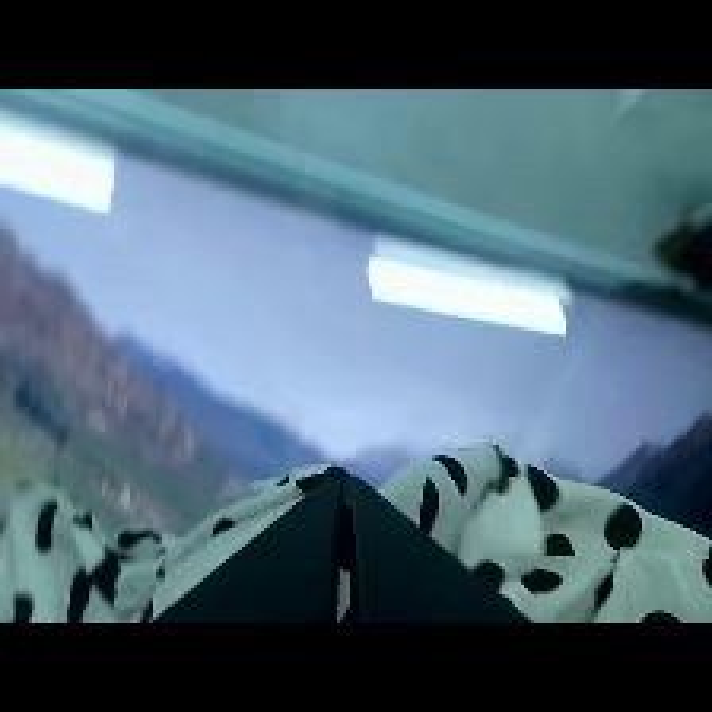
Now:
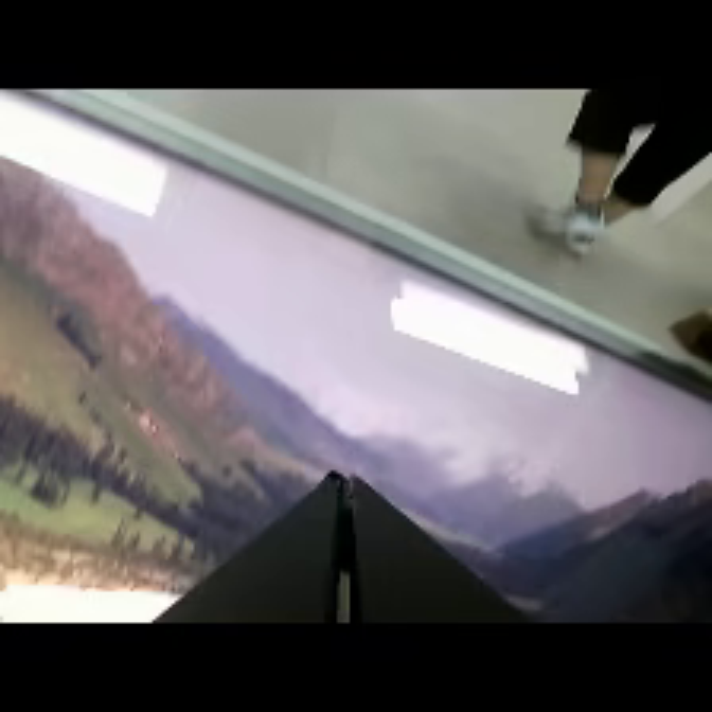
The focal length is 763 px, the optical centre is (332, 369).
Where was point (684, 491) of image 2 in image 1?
[687, 432]
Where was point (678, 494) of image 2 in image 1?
[681, 438]
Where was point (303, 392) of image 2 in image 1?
[287, 417]
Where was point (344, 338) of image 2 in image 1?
[318, 352]
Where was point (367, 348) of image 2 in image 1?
[342, 356]
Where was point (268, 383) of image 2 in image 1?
[249, 416]
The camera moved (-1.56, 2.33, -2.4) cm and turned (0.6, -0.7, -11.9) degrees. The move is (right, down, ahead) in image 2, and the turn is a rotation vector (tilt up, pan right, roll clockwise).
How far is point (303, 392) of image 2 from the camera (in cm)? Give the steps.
Same point in image 1: (287, 417)
Lens distortion: small
With the camera's turn undone = (287, 417) rotated by (-0.6, 0.7, 11.9) degrees = (287, 416)
Disparity in y = 416 − 392 = 24 px
Pixels from centre = 416 − 369 = 47 px
Depth = (focal length × move down − pixels from centre × move ahead) ÷ disparity = (763 × 2.33 − 47 × (-2.4)) ÷ 24 = (1777.79 − (-112.8)) ÷ 24 = 1890.59 ÷ 24 = 78.8 cm
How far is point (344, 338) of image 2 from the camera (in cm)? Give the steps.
Same point in image 1: (318, 352)
Lens distortion: small
With the camera's turn undone = (318, 352) rotated by (-0.6, 0.7, 11.9) degrees = (330, 358)
Disparity in y = 358 − 338 = 20 px
Pixels from centre = 358 − 369 = -11 px
Depth = (focal length × move down − pixels from centre × move ahead) ÷ disparity = (763 × 2.33 − (-11) × (-2.4)) ÷ 20 = (1777.79 − 26.4) ÷ 20 = 1751.39 ÷ 20 = 87.6 cm
